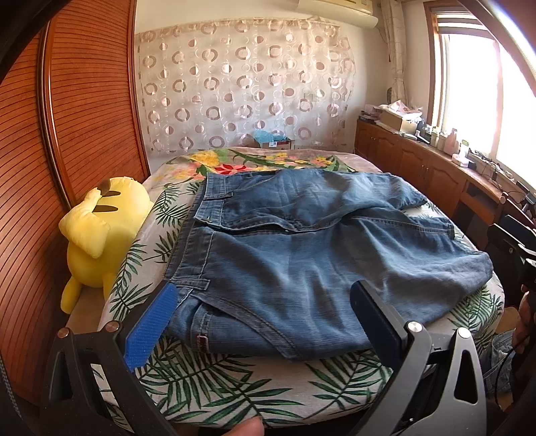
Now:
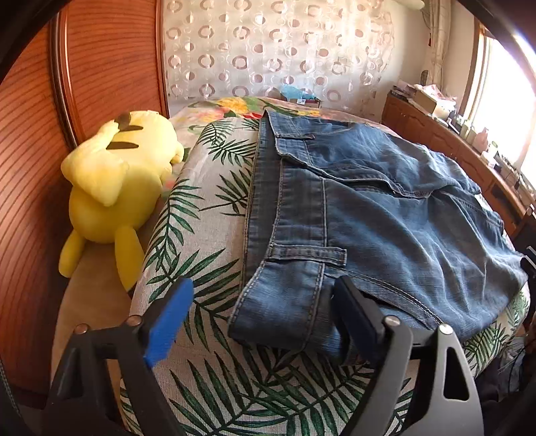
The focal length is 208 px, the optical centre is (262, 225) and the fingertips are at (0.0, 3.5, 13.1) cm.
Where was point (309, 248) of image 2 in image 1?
[187, 280]
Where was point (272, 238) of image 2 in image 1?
[174, 275]
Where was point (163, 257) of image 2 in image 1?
[119, 288]
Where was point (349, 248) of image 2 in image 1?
[212, 279]
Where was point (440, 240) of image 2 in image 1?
[333, 264]
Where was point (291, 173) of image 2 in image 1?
[195, 231]
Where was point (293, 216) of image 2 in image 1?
[190, 260]
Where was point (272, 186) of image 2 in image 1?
[185, 241]
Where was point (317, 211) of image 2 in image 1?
[202, 256]
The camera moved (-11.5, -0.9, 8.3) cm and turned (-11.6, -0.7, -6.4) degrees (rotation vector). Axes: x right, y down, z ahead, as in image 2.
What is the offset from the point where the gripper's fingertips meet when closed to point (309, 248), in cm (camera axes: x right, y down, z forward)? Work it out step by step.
In image 1: (187, 280)
Lens distortion: small
Without the rotation = (187, 280) rotated by (11.6, 0.7, 6.4) degrees = (189, 228)
Disparity in x = 189 − 309 = -120 px
Pixels from centre = 189 − 262 = -73 px
Depth = (focal length × move right − pixels from centre × move ahead) ÷ disparity = (208 × (-11.5) − (-73) × 8.3) ÷ (-120) = (-2392 − (-605.9)) ÷ (-120) = -1786.1 ÷ (-120) = 14.9 cm
Right of the camera = (x − centre x) × depth ÷ focal length = (309 − 262) × 14.9 ÷ 208 = 3.4 cm
Down from the camera = (y − centre y) × depth ÷ focal length = (248 − 225) × 14.9 ÷ 208 = 1.6 cm
From the fingertips = (right, down, depth) − fingertips = (3.4, 1.6, 14.9) − (0.0, 3.5, 13.1) = (3.4, -1.9, 1.8) cm
Between the fingers? no
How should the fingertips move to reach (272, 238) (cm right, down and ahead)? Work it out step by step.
In image 1: (174, 275)
Lens distortion: too large to triangulate
Depth ≈ 15.0 cm
Right of the camera = (x − centre x) × depth ÷ focal length = (272 − 262) × 15.0 ÷ 208 = 0.7 cm
Down from the camera = (y − centre y) × depth ÷ focal length = (238 − 225) × 15.0 ÷ 208 = 0.9 cm
From the fingertips = (right, down, depth) − fingertips = (0.7, 0.9, 15.0) − (0.0, 3.5, 13.1) = (0.7, -2.6, 1.9) cm
Between the fingers? no
